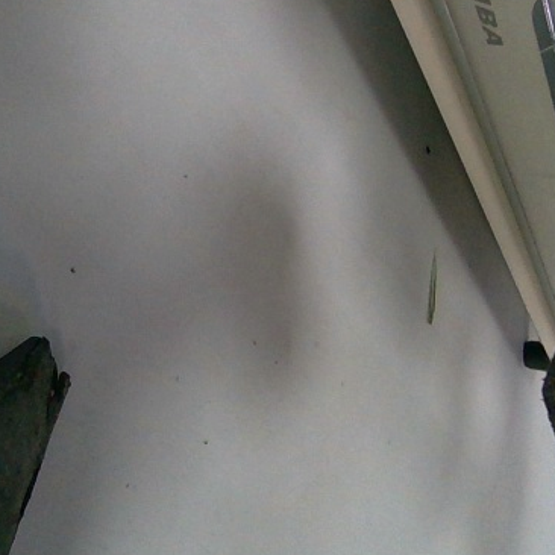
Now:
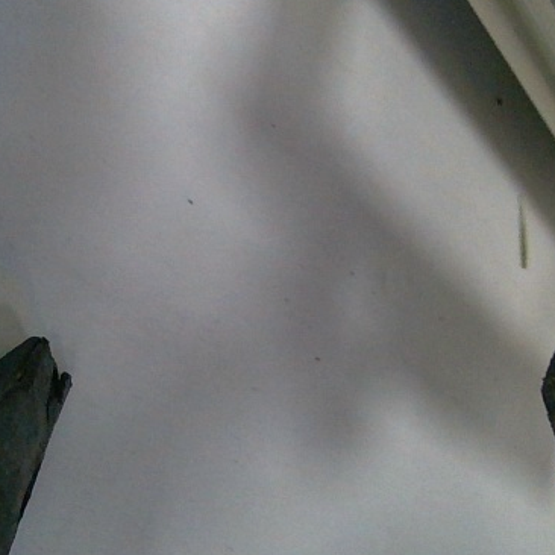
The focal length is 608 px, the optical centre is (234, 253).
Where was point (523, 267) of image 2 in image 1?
[429, 323]
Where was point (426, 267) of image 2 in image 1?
[334, 331]
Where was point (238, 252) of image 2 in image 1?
[124, 333]
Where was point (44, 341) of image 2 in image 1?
on the gripper
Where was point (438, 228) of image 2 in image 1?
[352, 288]
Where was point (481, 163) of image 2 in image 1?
[403, 216]
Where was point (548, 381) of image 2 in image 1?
on the gripper
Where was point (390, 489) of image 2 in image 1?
out of view
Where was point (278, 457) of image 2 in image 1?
out of view
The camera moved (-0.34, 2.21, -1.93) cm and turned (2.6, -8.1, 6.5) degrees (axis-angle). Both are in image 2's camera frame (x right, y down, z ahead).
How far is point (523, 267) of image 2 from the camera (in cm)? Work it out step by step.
Same point in image 1: (429, 323)
Lens distortion: small
Without the rotation = (429, 323) rotated by (-2.6, 8.1, -6.5) degrees = (539, 327)
Disparity in y = 327 - 267 = 60 px
Pixels from centre = 327 - 253 = 74 px
Depth = (focal length · move down - pixels from centre · move ahead) / disparity = (608 · 2.21 - 74 · (-1.93)) / 60 = (1343.68 - (-142.82)) / 60 = 1486.5 / 60 = 24.8 cm
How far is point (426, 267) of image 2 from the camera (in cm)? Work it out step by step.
Same point in image 1: (334, 331)
Lens distortion: small
Without the rotation = (334, 331) rotated by (-2.6, 8.1, -6.5) degrees = (436, 345)
Disparity in y = 345 - 267 = 78 px
Pixels from centre = 345 - 253 = 92 px
Depth = (focal length · move down - pixels from centre · move ahead) / disparity = (608 · 2.21 - 92 · (-1.93)) / 78 = (1343.68 - (-177.56)) / 78 = 1521.24 / 78 = 19.5 cm
